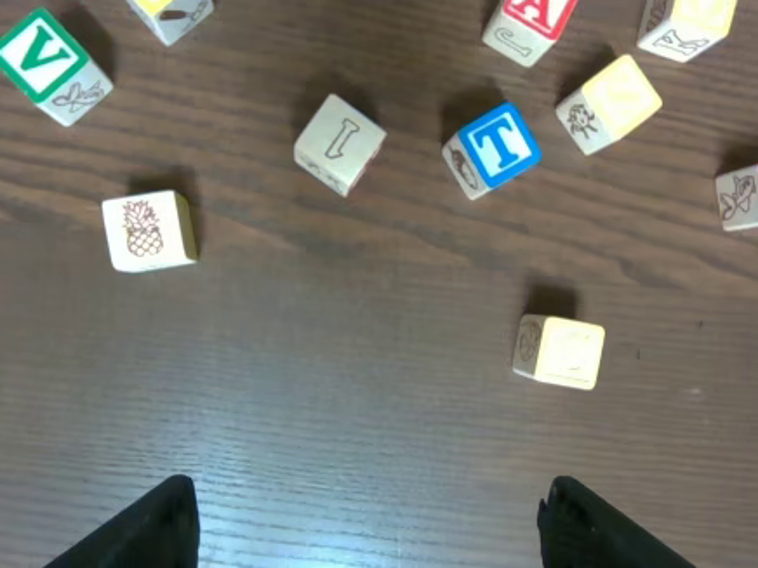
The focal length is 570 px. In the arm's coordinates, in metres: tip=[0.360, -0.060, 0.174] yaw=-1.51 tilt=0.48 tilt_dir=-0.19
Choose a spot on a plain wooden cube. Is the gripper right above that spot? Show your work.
Plain wooden cube: at (557, 356)
Where the gripper would land: (315, 383)
Gap right in the picture ≈ 0.108 m
Gap up in the picture ≈ 0.016 m
Picture right, in the arm's axes = (cos(yaw), sin(yaw)) = (cos(-1.51), sin(-1.51)) = (0.061, -0.998)
Picture up, in the arm's axes = (-sin(yaw), cos(yaw)) = (0.998, 0.061)
Move = gap right × picture right + gap up × picture up = 0.108 × (0.061, -0.998) + 0.016 × (0.998, 0.061) = (0.023, -0.107) m
Goal = tip + move = (0.360, -0.060) + (0.023, -0.107) = (0.383, -0.167) m
Length of the move = √(0.023² + (-0.107)²) = 0.109 m
Lined up (within 0.02 m)? 0.109 ≥ 0.02, so no
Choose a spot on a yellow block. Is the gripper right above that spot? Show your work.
Yellow block: at (623, 96)
Where the gripper would land: (315, 383)
Gap right in the picture ≈ 0.138 m
Gap up in the picture ≈ 0.136 m
Picture right, in the arm's axes = (cos(yaw), sin(yaw)) = (cos(-1.51), sin(-1.51)) = (0.061, -0.998)
Picture up, in the arm's axes = (-sin(yaw), cos(yaw)) = (0.998, 0.061)
Move = gap right × picture right + gap up × picture up = 0.138 × (0.061, -0.998) + 0.136 × (0.998, 0.061) = (0.144, -0.129) m
Goal = tip + move = (0.360, -0.060) + (0.144, -0.129) = (0.504, -0.189) m
Length of the move = √(0.144² + (-0.129)²) = 0.193 m
Lined up (within 0.02 m)? 0.193 ≥ 0.02, so no
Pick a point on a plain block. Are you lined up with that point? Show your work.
Plain block: at (339, 139)
Where the gripper would land: (315, 383)
Gap right in the picture ≈ 0.008 m
Gap up in the picture ≈ 0.110 m
Picture right, in the arm's axes = (cos(yaw), sin(yaw)) = (cos(-1.51), sin(-1.51)) = (0.061, -0.998)
Picture up, in the arm's axes = (-sin(yaw), cos(yaw)) = (0.998, 0.061)
Move = gap right × picture right + gap up × picture up = 0.008 × (0.061, -0.998) + 0.110 × (0.998, 0.061) = (0.110, -0.001) m
Goal = tip + move = (0.360, -0.060) + (0.110, -0.001) = (0.470, -0.061) m
Length of the move = √(0.110² + (-0.001)²) = 0.110 m
Lined up (within 0.02 m)? 0.110 ≥ 0.02, so no
